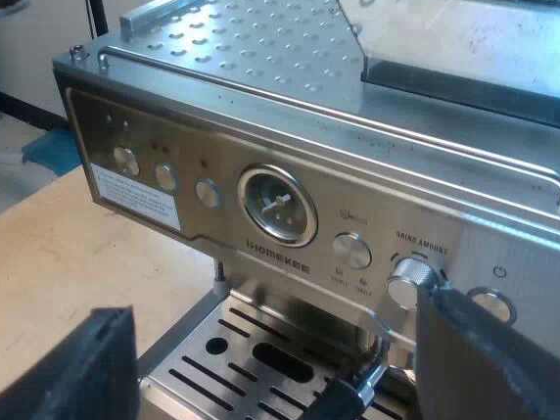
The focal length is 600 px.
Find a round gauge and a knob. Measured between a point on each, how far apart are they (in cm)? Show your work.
Round gauge: at (277, 204), depth: about 28.8 cm
Knob: at (411, 274), depth: about 24.3 cm
Gap in the image plane: about 6.1 cm
Depth gap = 28.8 - 24.3 = 4.5 cm
Straight-line distance = sqrt(gap in the image plane^2 + depth gap^2) = sqrt(6.1^2 + 4.5^2) = 7.6 cm
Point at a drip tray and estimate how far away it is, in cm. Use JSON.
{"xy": [247, 370], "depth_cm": 48.5}
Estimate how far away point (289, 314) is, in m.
0.524
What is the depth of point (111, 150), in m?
0.344
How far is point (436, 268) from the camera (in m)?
0.243
